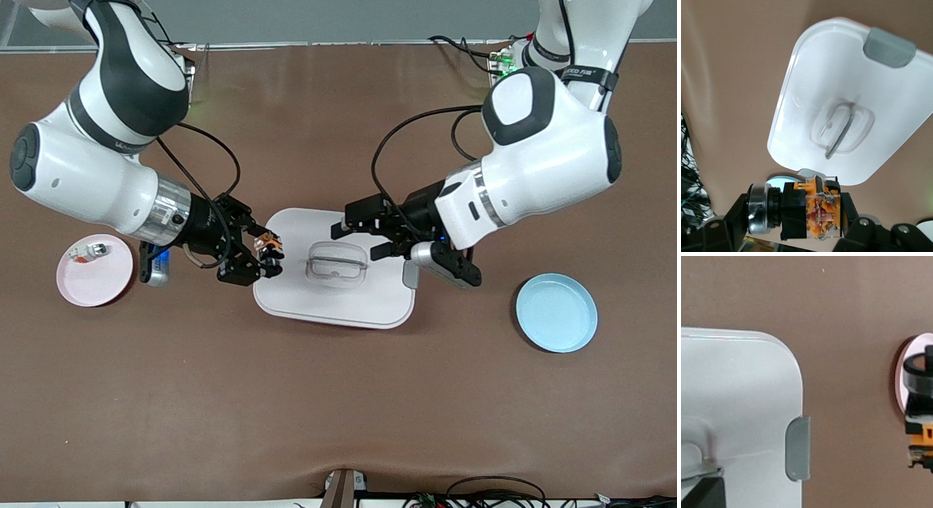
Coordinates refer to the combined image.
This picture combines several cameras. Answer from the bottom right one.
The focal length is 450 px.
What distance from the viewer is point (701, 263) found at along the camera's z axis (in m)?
0.555

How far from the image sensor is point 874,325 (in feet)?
2.500

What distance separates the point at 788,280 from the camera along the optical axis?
0.639 meters

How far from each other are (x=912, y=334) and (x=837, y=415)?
0.240m

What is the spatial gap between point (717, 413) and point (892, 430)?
0.469 metres

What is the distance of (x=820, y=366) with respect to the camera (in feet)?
2.262

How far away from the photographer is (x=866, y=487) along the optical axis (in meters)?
0.778

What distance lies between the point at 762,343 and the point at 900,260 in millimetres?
462

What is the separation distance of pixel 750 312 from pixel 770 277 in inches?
2.38

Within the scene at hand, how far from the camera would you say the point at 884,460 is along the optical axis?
804 millimetres

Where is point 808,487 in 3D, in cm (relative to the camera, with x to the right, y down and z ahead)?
(0.5, 15.7, 69.2)

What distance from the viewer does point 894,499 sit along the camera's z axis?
0.828 metres

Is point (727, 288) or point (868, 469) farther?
point (868, 469)

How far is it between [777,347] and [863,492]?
1.356ft

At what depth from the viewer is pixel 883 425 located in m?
0.795

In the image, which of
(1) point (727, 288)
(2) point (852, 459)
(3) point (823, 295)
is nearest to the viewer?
(1) point (727, 288)

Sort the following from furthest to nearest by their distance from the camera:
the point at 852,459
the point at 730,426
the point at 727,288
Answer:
the point at 852,459 → the point at 727,288 → the point at 730,426

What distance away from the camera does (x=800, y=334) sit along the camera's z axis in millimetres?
660

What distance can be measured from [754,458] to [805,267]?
1.068ft

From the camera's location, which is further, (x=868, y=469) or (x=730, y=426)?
(x=868, y=469)

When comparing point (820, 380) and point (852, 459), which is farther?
point (852, 459)

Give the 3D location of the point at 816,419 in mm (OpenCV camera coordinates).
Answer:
(17, 56, 692)

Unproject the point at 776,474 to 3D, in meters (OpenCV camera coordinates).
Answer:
(-0.028, 0.089, 0.457)
